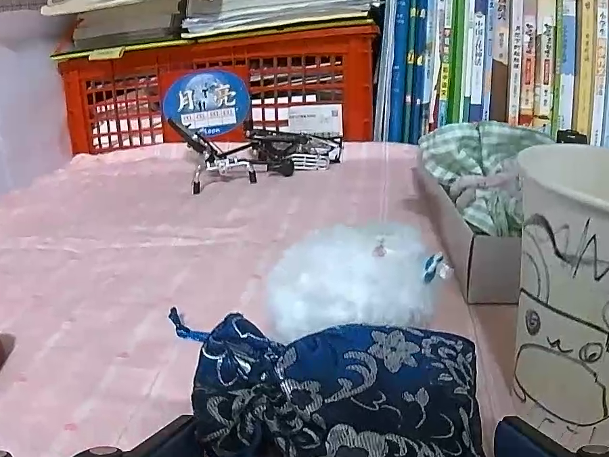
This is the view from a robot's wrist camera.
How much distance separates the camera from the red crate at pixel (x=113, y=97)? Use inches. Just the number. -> 20.7
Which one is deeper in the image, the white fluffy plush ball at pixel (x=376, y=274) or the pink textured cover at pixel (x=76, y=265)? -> pink textured cover
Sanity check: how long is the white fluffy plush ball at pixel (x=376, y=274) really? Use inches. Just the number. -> 2.8
